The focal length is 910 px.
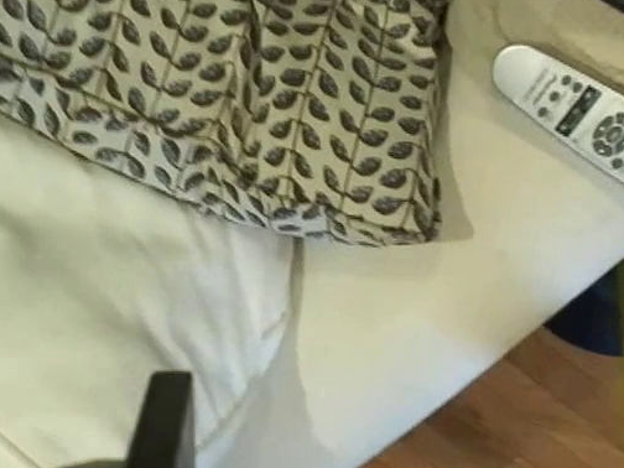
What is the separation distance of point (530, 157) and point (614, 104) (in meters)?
0.07

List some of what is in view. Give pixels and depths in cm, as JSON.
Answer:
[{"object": "patterned cushion", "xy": [206, 24], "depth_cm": 65.2}, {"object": "pale remote", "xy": [614, 133], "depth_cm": 58.9}]

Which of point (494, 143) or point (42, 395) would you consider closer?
point (42, 395)

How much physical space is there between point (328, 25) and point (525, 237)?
20.5 cm

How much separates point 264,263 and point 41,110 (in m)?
0.20

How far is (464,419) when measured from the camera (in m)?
1.51

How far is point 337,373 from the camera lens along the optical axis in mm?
727

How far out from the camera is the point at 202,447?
647 millimetres

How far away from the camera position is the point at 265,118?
2.095 feet

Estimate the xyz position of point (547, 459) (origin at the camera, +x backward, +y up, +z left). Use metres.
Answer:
(-1.518, -0.379, -0.393)

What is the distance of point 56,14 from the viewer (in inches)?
24.68

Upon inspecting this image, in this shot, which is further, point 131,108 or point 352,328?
point 352,328

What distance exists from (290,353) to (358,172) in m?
0.19

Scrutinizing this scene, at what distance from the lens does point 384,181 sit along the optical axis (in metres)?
0.61

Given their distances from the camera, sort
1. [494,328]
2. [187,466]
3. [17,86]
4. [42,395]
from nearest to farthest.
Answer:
[187,466] < [42,395] < [17,86] < [494,328]

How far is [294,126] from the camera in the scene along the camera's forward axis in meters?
0.62

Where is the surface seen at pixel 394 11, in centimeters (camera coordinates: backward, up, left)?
(-68.0, 16.0, -5.9)

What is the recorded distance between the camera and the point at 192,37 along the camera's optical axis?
650 millimetres
